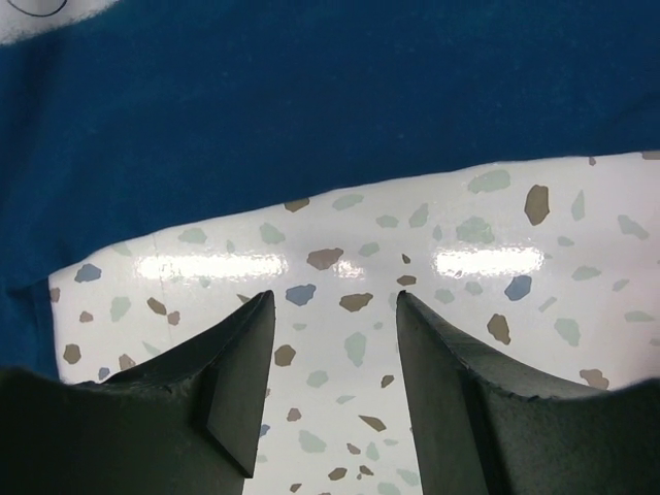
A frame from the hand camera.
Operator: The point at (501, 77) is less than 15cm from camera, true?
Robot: no
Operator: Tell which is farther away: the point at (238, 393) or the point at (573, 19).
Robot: the point at (573, 19)
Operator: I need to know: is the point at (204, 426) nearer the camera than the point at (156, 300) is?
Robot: yes
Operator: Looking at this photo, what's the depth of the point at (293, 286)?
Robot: 24cm
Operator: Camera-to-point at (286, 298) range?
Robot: 24cm
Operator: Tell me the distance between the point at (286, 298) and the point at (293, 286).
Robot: 1cm
